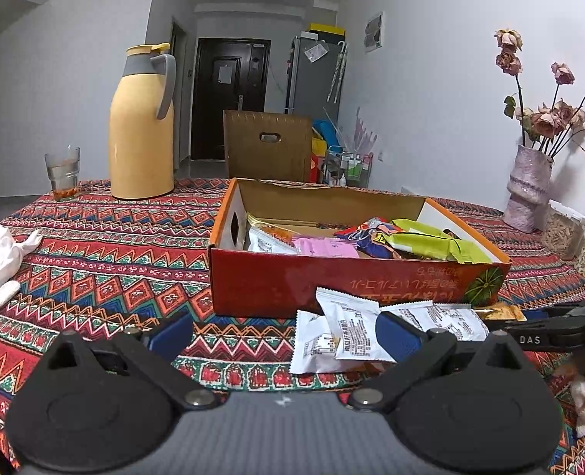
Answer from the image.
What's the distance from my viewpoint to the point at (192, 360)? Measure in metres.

It's 0.196 metres away.

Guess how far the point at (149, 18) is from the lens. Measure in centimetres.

Depth: 183.5 centimetres.

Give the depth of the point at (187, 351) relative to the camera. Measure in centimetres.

I'd say 20.2 centimetres.

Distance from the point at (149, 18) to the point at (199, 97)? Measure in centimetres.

Somewhere around 238.2 centimetres.

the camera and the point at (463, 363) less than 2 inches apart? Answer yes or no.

No

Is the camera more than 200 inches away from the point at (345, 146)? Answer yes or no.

No

